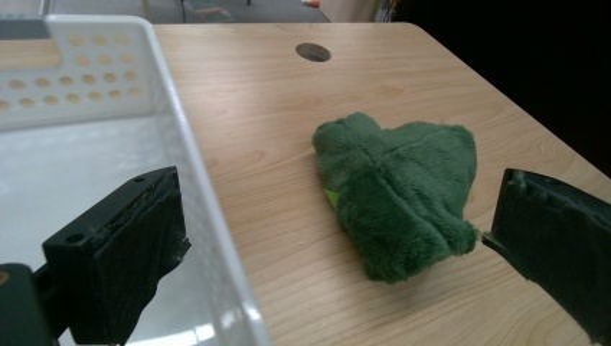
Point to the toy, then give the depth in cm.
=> [402, 195], 20.0 centimetres
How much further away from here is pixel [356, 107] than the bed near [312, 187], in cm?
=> There isn't a bed in this view.
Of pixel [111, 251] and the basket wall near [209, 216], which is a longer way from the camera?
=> It's the basket wall near [209, 216].
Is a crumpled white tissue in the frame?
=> No.
